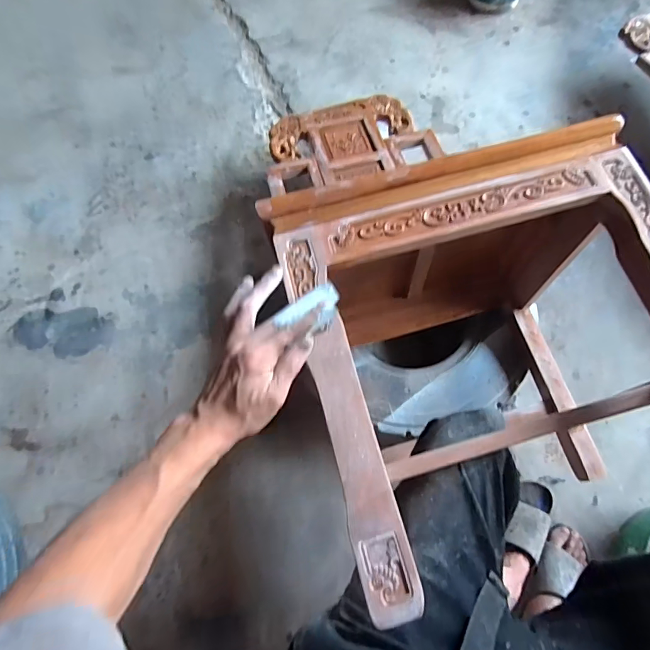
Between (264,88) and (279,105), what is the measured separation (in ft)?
0.27

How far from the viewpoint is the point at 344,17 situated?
1.36 metres

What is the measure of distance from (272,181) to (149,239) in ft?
1.23

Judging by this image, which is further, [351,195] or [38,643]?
[351,195]

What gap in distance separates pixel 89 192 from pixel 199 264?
39.3 centimetres

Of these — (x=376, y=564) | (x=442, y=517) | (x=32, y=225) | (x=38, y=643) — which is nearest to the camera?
(x=38, y=643)

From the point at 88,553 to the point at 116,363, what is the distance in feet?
2.62

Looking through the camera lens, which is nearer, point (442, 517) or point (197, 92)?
point (442, 517)

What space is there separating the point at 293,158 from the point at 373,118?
0.22 m

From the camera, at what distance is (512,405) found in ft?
2.86

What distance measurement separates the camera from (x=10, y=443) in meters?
1.01

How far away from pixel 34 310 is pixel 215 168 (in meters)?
0.57

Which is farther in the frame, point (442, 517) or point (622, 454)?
point (622, 454)

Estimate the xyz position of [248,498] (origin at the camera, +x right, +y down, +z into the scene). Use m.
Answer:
(-0.154, 0.358, 0.926)

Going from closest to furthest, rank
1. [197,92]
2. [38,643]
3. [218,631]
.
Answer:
1. [38,643]
2. [218,631]
3. [197,92]

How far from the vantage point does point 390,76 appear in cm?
128.5

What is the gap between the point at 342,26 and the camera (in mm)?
1350

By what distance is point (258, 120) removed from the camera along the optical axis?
4.143 ft

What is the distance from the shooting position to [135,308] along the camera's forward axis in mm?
1099

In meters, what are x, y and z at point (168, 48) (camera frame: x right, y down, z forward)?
(-0.478, -0.857, 1.381)

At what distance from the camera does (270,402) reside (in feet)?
1.35

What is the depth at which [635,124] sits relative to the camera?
3.990ft

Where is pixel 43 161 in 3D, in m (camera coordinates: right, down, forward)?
(-0.770, -0.452, 1.262)
